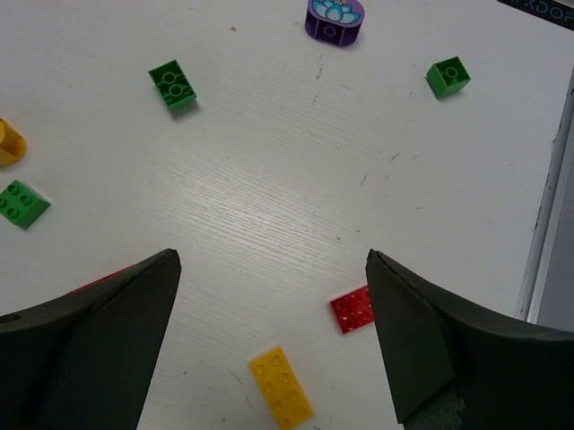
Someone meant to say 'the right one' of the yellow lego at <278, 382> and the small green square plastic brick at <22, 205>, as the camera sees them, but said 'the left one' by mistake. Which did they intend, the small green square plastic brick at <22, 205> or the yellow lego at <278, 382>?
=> The yellow lego
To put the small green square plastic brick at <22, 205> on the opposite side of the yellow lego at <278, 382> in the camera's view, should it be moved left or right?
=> Right
